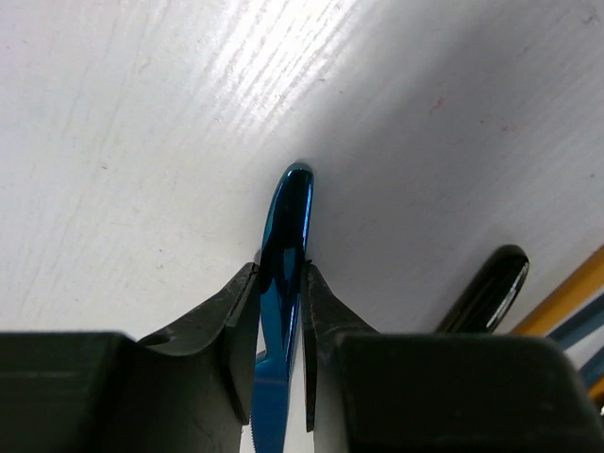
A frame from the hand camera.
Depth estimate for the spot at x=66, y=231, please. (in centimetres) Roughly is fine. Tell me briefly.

From the lens, the spot at x=66, y=231 is about 16 centimetres away.

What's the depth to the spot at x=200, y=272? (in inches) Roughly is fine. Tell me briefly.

The spot at x=200, y=272 sits 6 inches from the camera.

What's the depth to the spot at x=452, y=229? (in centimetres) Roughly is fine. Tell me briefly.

The spot at x=452, y=229 appears at a camera distance of 13 centimetres.

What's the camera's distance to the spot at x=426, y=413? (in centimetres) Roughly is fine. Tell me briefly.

The spot at x=426, y=413 lies at roughly 3 centimetres from the camera.

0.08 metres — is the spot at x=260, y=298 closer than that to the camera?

Nope.

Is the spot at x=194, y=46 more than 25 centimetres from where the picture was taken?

Nope.

